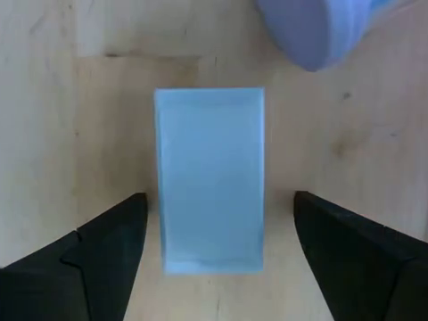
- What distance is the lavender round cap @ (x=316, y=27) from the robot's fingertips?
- approx 6.6 centimetres
